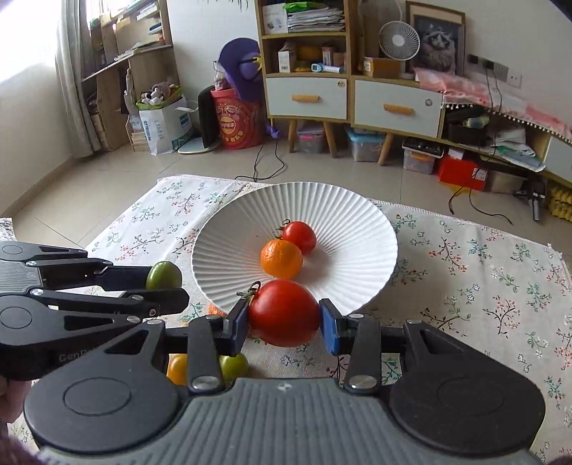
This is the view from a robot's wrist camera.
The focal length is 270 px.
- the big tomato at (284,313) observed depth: 12.1 centimeters.
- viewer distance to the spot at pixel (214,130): 135.2 centimeters.
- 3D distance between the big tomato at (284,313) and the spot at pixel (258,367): 12.0 centimeters.
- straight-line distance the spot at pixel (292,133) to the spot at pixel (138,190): 82.0 centimeters.
